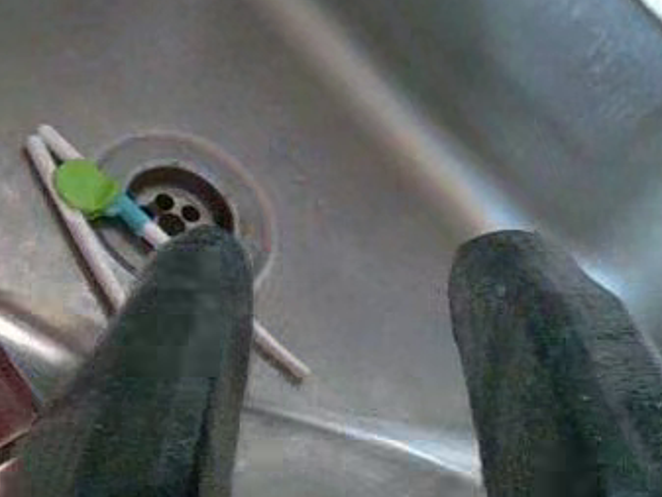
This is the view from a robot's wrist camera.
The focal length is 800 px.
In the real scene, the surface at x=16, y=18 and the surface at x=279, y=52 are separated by 139 millimeters, point to point.
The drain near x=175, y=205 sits 350 millimeters from the camera.
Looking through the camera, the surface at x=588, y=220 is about 381 millimeters away.
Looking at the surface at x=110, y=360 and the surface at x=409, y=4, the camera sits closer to the surface at x=110, y=360.
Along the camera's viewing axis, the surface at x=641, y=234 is 362 millimeters out.
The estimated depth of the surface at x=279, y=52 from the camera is 427 millimeters.
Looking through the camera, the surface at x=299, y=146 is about 404 millimeters away.
